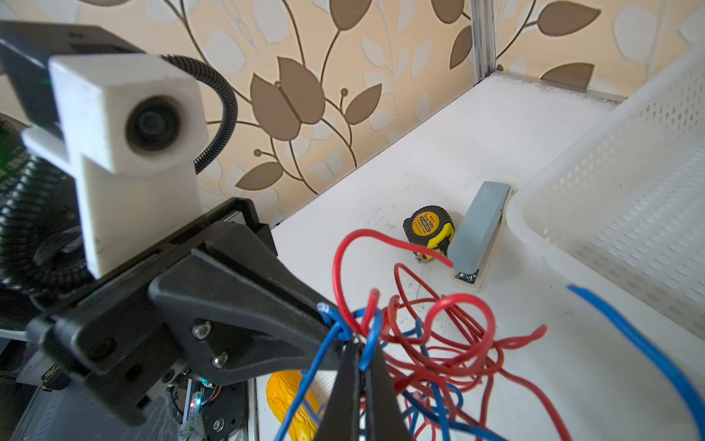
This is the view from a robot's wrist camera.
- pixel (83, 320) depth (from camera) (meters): 0.085
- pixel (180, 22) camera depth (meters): 0.400
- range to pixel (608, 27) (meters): 0.390
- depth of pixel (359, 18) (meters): 0.492
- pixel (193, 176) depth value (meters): 0.120
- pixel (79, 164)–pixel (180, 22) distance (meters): 0.467
